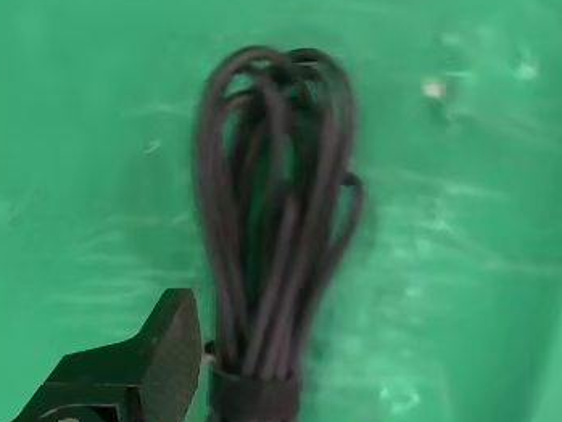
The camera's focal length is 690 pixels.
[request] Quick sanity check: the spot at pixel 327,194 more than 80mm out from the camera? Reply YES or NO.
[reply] YES
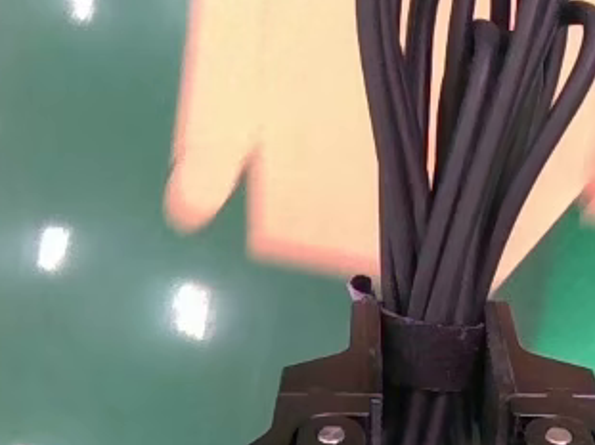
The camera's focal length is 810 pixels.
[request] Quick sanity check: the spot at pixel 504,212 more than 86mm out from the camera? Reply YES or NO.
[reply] YES
